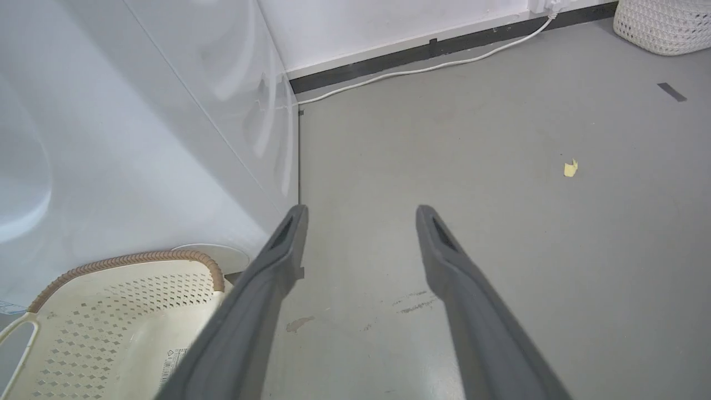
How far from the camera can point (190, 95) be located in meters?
0.254

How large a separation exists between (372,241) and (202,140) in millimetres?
306

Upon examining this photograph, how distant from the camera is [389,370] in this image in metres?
0.354

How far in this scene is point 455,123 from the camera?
0.591 metres

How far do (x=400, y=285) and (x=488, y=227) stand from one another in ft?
0.569

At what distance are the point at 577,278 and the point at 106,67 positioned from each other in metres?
0.558

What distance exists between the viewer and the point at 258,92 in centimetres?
44.7

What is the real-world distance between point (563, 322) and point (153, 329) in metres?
0.619

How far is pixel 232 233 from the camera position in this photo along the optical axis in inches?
13.78

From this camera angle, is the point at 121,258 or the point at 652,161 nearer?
the point at 121,258

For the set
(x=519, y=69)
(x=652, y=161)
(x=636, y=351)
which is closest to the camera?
(x=636, y=351)

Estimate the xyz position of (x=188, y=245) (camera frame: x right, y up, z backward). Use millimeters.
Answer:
(-218, -66, -357)

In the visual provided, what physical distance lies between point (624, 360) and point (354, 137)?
566 millimetres

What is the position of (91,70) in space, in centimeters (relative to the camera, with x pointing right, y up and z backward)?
(-17.6, 8.4, -17.6)

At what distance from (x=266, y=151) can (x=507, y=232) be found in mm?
401

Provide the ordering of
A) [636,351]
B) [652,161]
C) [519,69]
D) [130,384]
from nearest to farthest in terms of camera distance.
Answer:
[636,351], [130,384], [652,161], [519,69]

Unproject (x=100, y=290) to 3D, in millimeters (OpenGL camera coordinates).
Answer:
(-370, -139, -385)

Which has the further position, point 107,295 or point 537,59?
point 537,59

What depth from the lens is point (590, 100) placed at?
55.4 cm

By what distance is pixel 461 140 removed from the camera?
21.99 inches

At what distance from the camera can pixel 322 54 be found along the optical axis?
69.3 cm

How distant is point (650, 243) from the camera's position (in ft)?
1.235
